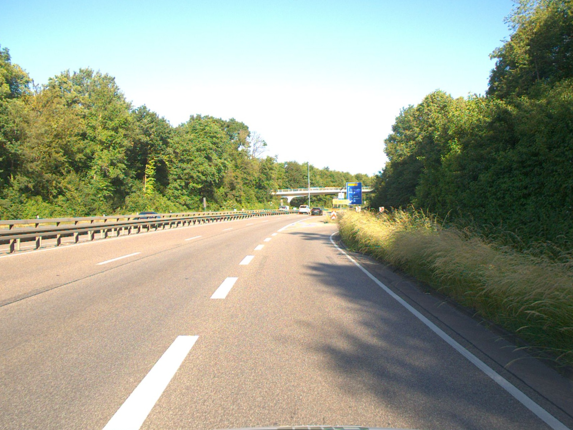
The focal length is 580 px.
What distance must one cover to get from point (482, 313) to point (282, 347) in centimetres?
339

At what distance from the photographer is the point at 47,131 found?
6013cm

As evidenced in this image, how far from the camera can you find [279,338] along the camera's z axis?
22.4ft

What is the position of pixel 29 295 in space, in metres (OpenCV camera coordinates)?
(-4.40, 1.30, 9.95)

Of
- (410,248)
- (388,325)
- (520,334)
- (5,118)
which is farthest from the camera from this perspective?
(5,118)

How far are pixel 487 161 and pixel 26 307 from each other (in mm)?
16740

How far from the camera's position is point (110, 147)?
258 ft

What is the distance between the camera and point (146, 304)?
358 inches

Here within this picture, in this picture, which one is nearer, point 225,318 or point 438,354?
point 438,354

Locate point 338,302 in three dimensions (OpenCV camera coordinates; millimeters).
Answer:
(849, 1376, 9482)

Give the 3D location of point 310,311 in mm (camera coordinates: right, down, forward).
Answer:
(358, 1388, 8722)

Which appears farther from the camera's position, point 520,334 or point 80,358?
point 520,334

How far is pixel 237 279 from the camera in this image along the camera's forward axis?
1246 cm

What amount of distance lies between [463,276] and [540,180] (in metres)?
8.99

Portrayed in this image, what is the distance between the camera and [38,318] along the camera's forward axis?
7915 mm

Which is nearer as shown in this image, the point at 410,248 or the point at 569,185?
the point at 410,248

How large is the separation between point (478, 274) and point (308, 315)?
2449mm

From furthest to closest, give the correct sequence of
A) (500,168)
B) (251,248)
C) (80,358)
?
(251,248)
(500,168)
(80,358)

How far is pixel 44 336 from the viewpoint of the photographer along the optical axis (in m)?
6.92

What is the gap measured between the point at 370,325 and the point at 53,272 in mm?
8670

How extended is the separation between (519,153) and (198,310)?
1265 cm

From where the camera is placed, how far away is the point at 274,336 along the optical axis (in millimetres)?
6976

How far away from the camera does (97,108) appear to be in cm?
7744
